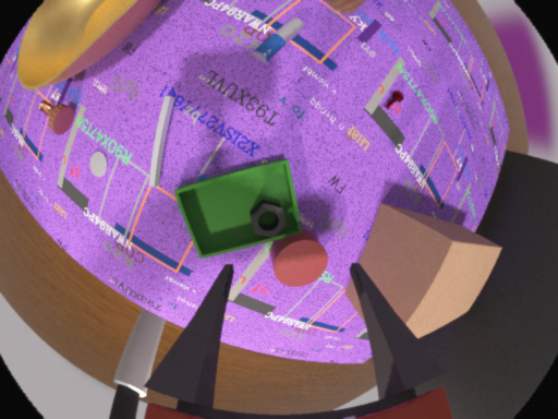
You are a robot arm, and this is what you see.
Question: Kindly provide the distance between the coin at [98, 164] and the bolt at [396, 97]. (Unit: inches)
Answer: Around 11.3 inches.

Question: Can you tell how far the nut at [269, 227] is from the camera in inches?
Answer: I'd say 6.3 inches.

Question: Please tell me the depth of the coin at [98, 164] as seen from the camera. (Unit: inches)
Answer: I'd say 4.7 inches.

